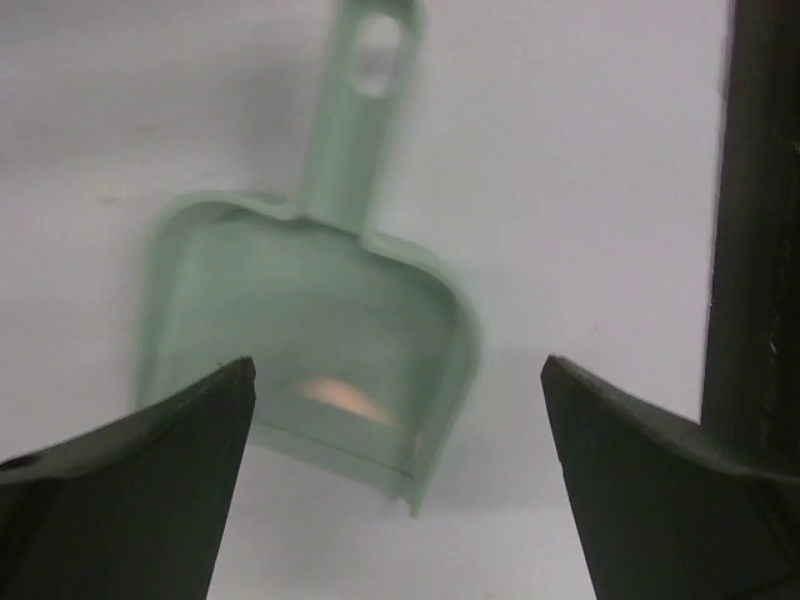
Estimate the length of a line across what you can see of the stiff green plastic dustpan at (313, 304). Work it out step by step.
Real size ≈ 18.9 cm
Opposite edges: (258, 443), (414, 53)
Size in the image = √((414 - 258)² + (443 - 53)²) = 420 px
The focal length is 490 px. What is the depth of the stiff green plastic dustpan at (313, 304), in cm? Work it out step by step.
Depth = focal length · real size / size in the image = 490 · 18.9 / 420 = 22.1 cm
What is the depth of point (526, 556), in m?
0.245
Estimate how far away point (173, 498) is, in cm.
9.4
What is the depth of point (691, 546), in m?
0.073
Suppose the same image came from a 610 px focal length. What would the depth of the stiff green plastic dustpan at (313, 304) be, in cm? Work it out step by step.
Depth = focal length · real size / size in the image = 610 · 18.9 / 420 = 27.4 cm
